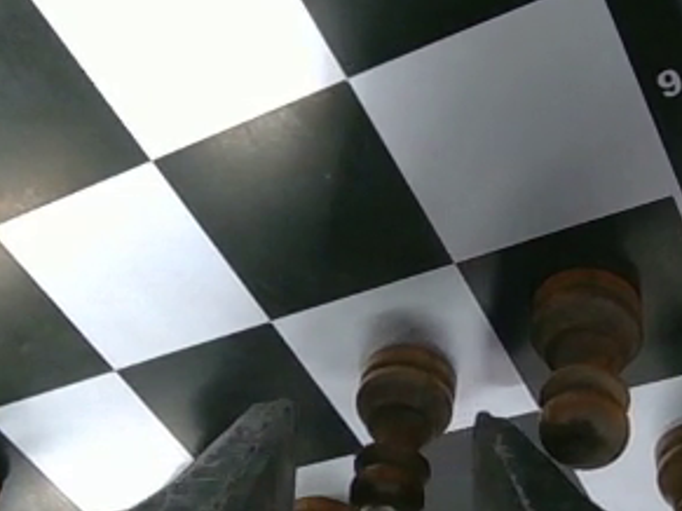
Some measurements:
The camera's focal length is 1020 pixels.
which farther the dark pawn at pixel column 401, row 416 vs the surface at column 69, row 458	The surface at column 69, row 458.
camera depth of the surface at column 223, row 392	17.1 cm.
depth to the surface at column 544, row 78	12.4 cm.
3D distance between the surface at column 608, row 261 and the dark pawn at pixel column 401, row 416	3.8 cm.
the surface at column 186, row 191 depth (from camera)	14.6 cm.
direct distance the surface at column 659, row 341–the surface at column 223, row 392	7.2 cm.
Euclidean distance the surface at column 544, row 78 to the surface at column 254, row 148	4.0 cm.
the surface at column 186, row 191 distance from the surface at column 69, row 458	7.0 cm.
